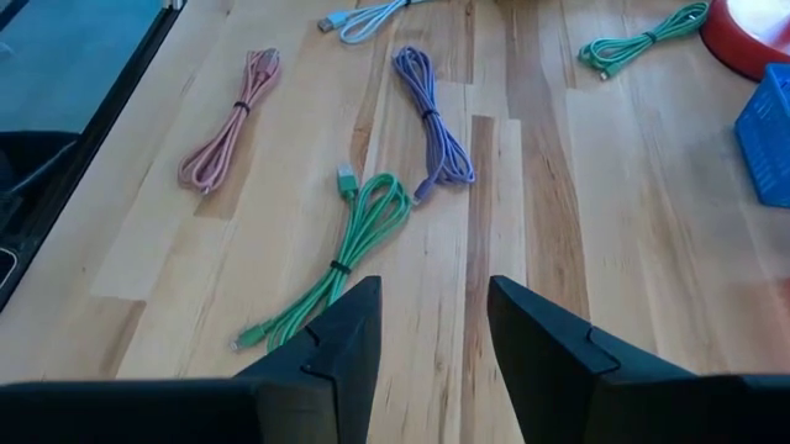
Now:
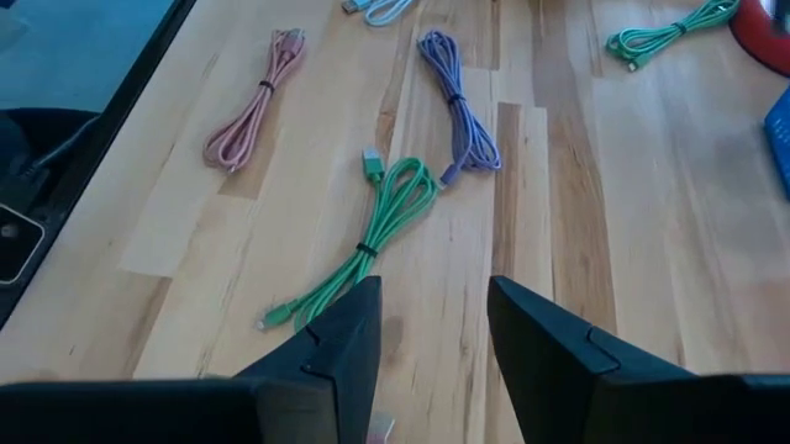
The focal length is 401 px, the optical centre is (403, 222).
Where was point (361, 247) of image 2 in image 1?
[334, 265]
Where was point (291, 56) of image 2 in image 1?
[267, 76]
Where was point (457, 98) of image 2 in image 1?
[430, 113]
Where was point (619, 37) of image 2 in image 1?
[590, 47]
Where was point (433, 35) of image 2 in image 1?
[407, 51]
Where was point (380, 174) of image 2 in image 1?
[354, 191]
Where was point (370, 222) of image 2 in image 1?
[344, 239]
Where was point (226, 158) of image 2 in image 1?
[200, 180]
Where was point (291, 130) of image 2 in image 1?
[267, 149]
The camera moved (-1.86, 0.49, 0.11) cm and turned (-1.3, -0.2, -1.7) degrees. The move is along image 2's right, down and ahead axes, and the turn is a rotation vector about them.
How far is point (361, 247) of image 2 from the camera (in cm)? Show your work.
Same point in image 1: (334, 265)
Lens distortion: small
Corrected for the turn = (334, 265) rotated by (1.3, 0.2, 1.7) degrees = (334, 254)
Disparity in x = 334 - 361 = -27 px
Pixels from centre = 334 - 403 = -69 px
Depth = (focal length * move right - pixels from centre * move ahead) / disparity = (401 * (-1.86) - (-69) * 0.11) / (-27) = (-745.86 - (-7.59)) / (-27) = -738.27 / (-27) = 27.3 cm
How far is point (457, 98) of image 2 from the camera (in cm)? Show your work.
Same point in image 1: (430, 113)
Lens distortion: small
Corrected for the turn = (430, 113) rotated by (1.3, 0.2, 1.7) degrees = (435, 104)
Disparity in x = 435 - 457 = -22 px
Pixels from centre = 435 - 403 = 32 px
Depth = (focal length * move right - pixels from centre * move ahead) / disparity = (401 * (-1.86) - 32 * 0.11) / (-22) = (-745.86 - 3.52) / (-22) = -749.38 / (-22) = 34.1 cm
